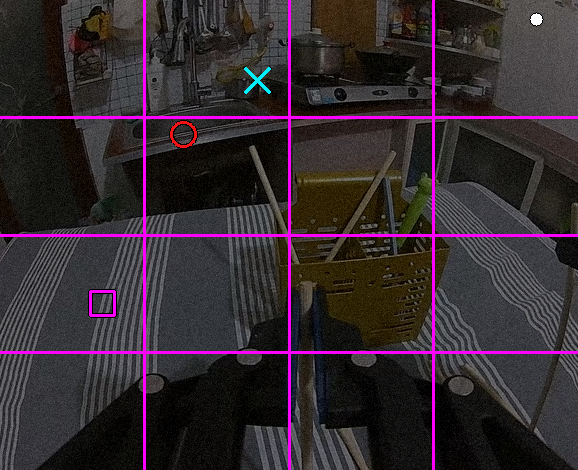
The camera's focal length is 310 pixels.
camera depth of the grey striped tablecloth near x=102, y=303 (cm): 35
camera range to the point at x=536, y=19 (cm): 103
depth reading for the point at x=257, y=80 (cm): 132
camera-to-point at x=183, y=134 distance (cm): 90
